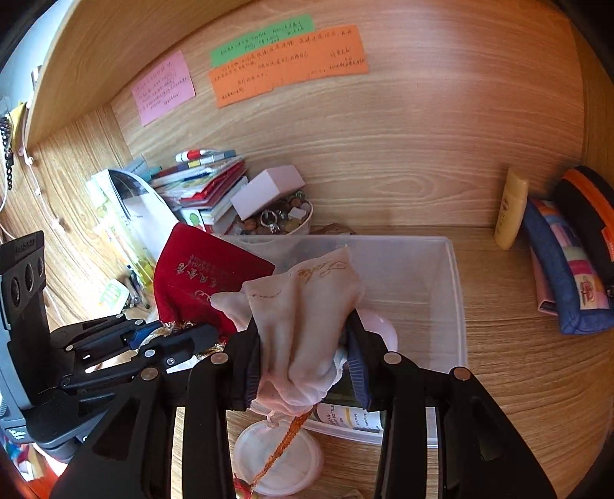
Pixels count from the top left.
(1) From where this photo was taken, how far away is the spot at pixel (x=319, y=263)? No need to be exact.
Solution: 13 cm
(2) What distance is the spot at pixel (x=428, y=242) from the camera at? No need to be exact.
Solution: 18 cm
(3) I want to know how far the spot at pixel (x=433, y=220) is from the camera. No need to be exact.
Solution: 30 cm
